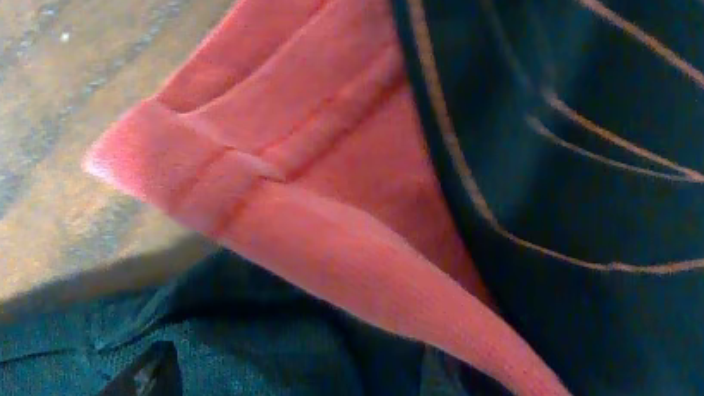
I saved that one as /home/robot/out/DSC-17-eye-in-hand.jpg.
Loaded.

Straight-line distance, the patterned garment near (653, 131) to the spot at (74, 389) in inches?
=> 4.9 inches.
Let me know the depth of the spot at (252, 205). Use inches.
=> 3.9 inches.
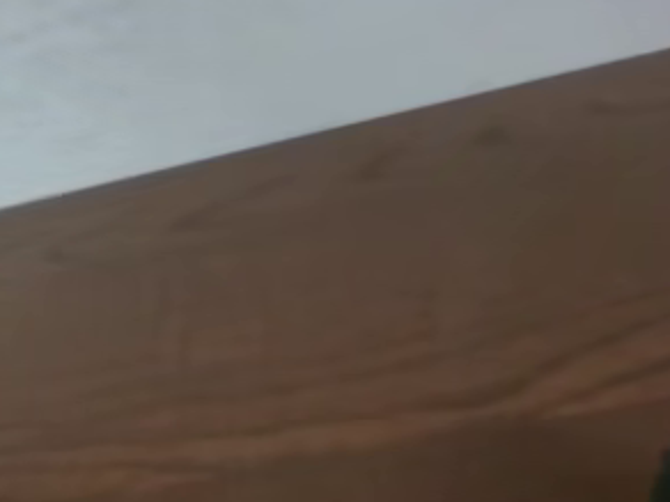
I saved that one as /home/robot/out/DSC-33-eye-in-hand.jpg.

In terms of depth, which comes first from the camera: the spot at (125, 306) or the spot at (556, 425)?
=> The spot at (556, 425).
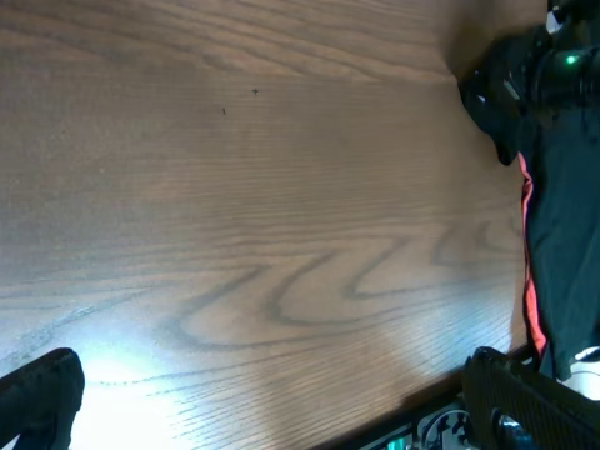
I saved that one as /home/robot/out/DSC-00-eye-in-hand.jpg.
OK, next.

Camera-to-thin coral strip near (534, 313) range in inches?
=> 25.2 inches.
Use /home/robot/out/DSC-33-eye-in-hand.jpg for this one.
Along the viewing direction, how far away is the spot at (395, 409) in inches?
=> 13.2 inches.
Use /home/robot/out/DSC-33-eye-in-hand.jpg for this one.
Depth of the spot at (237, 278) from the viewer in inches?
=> 17.9 inches.
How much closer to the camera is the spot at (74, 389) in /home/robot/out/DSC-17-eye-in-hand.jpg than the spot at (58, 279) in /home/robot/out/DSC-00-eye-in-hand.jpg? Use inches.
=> 6.5 inches.
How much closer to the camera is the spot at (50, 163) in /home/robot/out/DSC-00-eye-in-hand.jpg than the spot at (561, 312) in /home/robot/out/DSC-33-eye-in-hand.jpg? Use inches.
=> 3.3 inches.
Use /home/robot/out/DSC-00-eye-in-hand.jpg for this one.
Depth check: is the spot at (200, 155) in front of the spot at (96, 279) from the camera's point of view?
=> No.
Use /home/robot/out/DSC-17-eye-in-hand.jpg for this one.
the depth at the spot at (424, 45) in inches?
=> 3.7 inches.
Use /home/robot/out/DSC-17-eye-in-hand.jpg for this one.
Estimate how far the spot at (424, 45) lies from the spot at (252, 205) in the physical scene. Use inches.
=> 1.6 inches.
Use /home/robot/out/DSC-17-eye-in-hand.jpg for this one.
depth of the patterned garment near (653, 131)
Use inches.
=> 3.5 inches.
